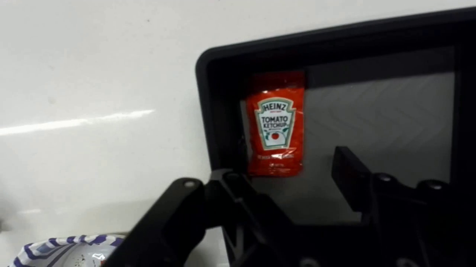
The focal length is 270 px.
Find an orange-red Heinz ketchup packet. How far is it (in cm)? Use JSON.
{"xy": [275, 100], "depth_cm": 17.8}
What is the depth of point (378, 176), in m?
0.12
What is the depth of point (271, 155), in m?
0.19
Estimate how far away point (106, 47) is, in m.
0.18
